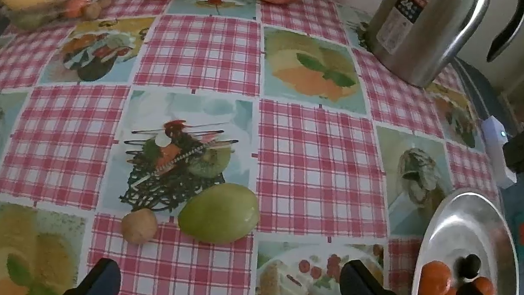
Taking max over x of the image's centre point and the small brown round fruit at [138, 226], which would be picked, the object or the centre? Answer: The centre.
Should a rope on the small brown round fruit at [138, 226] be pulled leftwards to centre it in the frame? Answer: No.
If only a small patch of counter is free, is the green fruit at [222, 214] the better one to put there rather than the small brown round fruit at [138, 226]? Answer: No.
